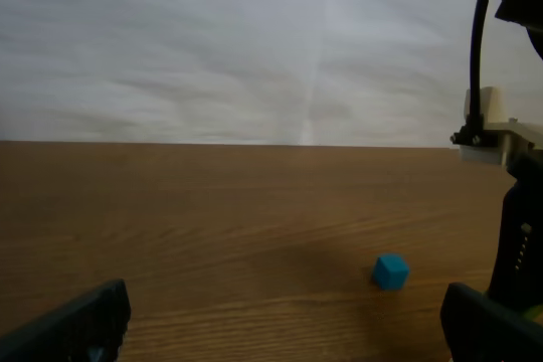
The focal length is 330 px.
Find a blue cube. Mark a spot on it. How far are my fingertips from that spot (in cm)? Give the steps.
Where the fingertips would meet: pixel (282, 302), depth ≈ 9.6 cm
Blue cube: pixel (391, 270), depth ≈ 35.0 cm
Forward = object depth - fingertip depth = 35.0 - 9.6 = 25.4 cm
Right of the fingertips ≈ 11.8 cm
Down from the fingertips ≈ 6.0 cm
Straight-line distance = sqrt(forward^2 + right^2 + down^2) = sqrt(25.4^2 + 11.8^2 + 6.0^2) = 28.6 cm
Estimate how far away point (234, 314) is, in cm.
30.6
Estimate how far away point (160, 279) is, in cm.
33.0
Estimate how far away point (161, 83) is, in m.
0.559
